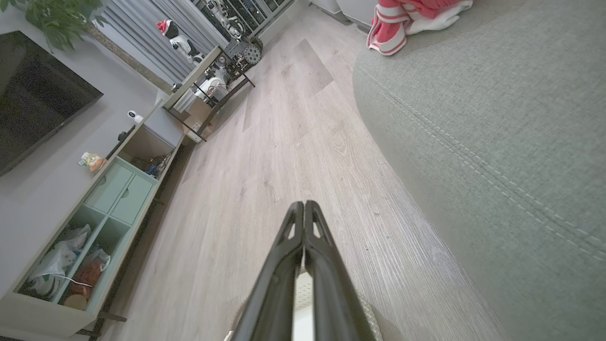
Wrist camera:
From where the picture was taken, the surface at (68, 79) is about 206.6 cm away.
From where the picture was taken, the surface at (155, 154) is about 222.1 cm away.
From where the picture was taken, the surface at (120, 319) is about 125.0 cm away.
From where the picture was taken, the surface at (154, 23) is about 305.8 cm away.
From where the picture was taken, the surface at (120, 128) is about 226.8 cm away.
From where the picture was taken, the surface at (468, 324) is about 39.8 cm away.
